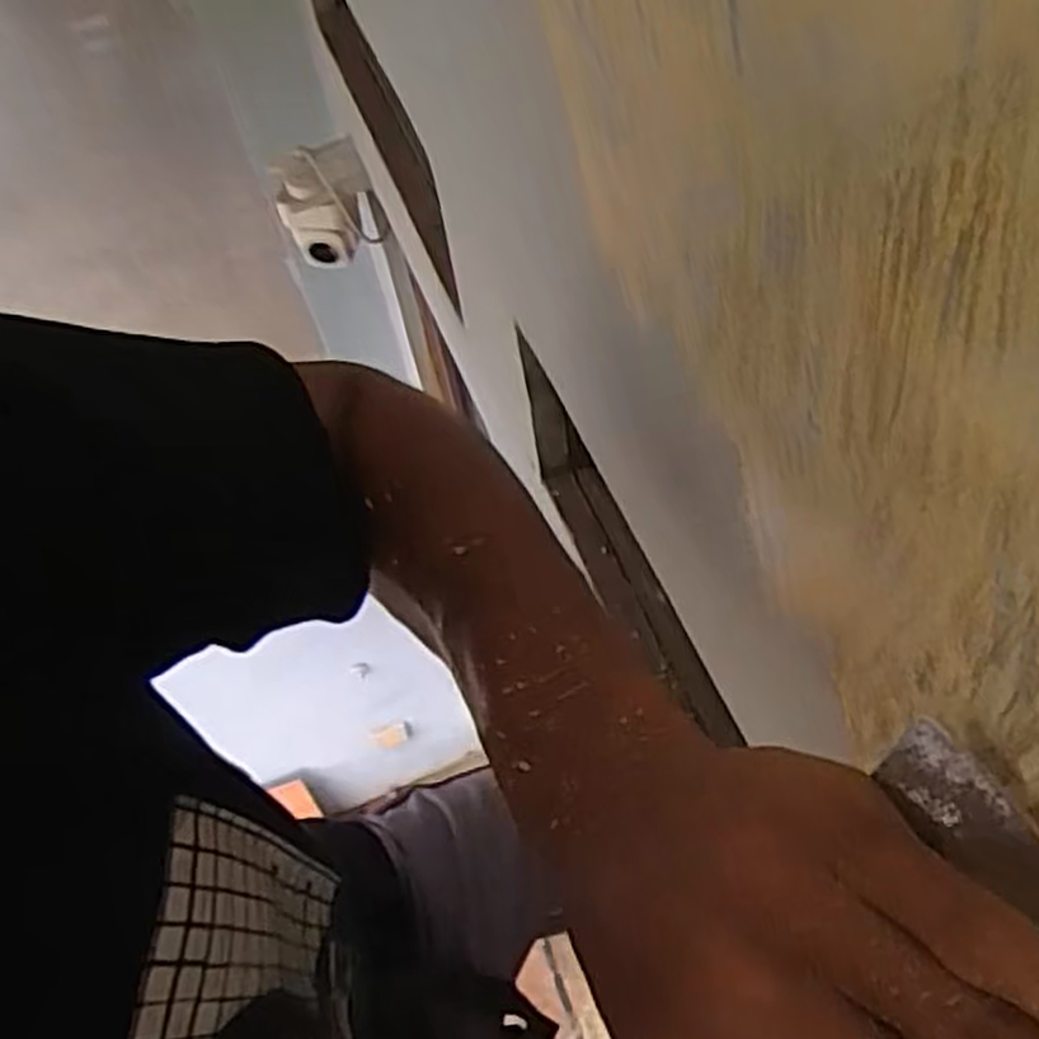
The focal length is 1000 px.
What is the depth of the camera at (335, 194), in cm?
111.7
